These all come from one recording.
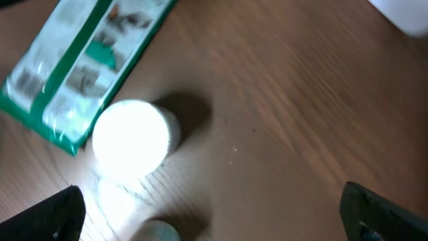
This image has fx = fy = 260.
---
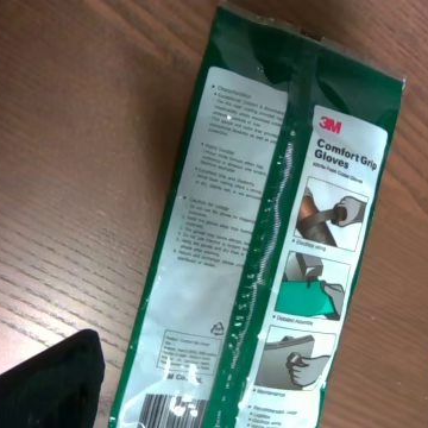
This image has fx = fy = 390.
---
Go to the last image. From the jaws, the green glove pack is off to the right as seen in the photo.
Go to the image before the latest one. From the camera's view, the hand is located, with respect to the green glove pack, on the right.
